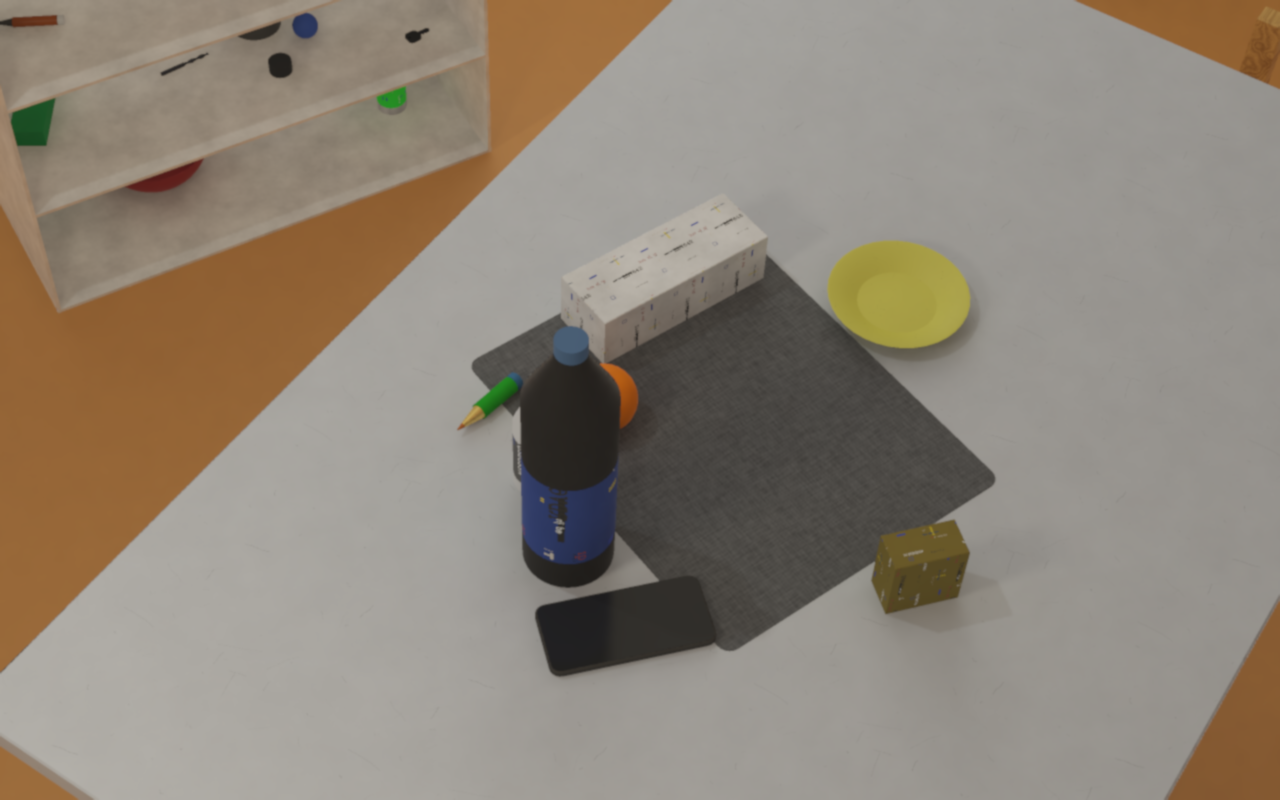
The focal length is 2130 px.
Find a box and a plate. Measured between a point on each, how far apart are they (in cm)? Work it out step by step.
Box: at (920, 566), depth ≈ 195.1 cm
Plate: at (898, 294), depth ≈ 224.7 cm
Gap across the image ≈ 26.4 cm
Depth gap = 224.7 - 195.1 = 29.6 cm
Distance = √(gap across the image² + depth gap²) = √(26.4² + 29.6²) = 39.7 cm
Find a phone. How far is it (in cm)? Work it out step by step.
Location: (624, 625)
Edge pixels: (542, 642), (707, 608)
Size in pixels = √((707 - 542)² + (642 - 608)²) = 168 px
True size ≈ 15.8 cm
Distance = focal length × true size / size in pixels = 2130 × 15.8 / 168 = 200.3 cm
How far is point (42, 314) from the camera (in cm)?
321.3
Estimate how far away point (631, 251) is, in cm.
218.9
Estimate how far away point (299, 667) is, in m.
1.945
